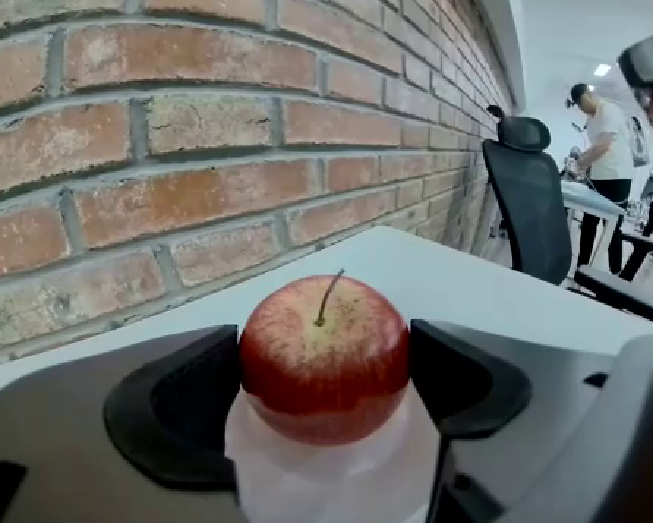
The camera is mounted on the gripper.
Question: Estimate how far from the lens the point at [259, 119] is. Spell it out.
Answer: Seven inches.

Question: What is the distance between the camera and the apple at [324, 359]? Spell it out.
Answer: Three inches.

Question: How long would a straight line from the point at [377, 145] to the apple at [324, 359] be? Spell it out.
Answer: Twelve inches.

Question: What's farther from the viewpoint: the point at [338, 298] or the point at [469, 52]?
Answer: The point at [469, 52].

